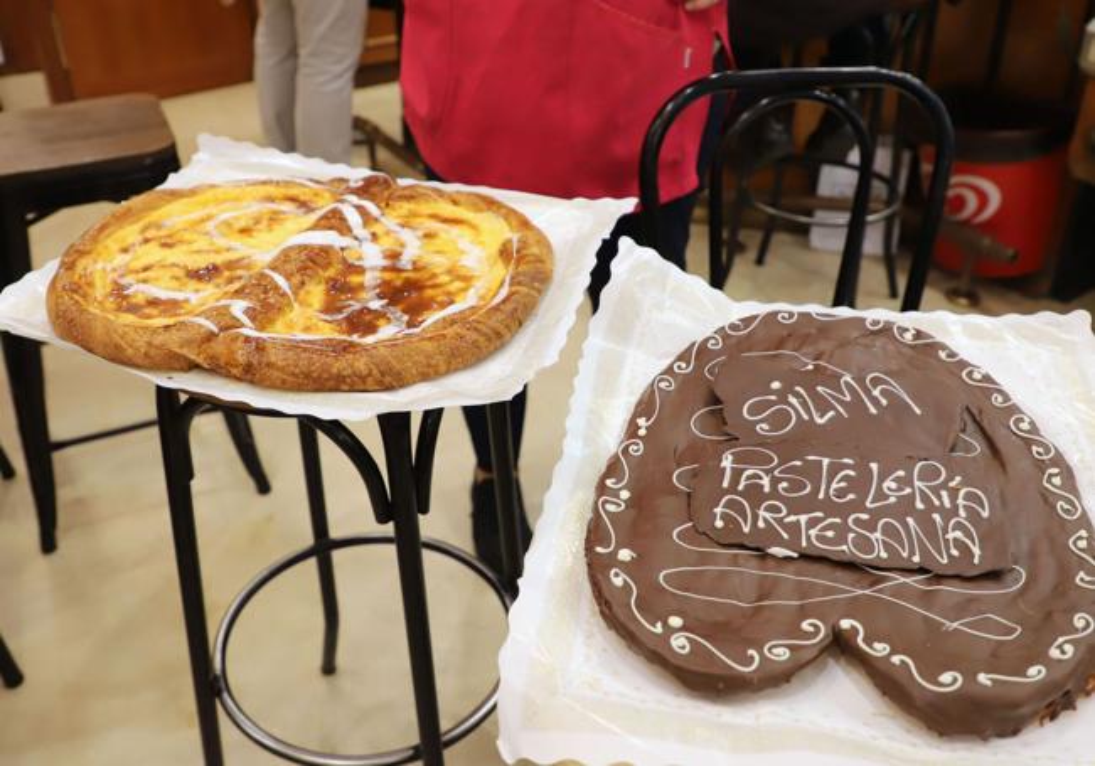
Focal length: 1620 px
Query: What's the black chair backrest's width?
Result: about 0.32 m
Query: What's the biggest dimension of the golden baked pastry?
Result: about 0.47 m
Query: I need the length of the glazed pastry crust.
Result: about 0.42 m
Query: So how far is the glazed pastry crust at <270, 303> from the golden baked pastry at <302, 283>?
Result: about 0.05 m
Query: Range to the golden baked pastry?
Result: about 1.51 m
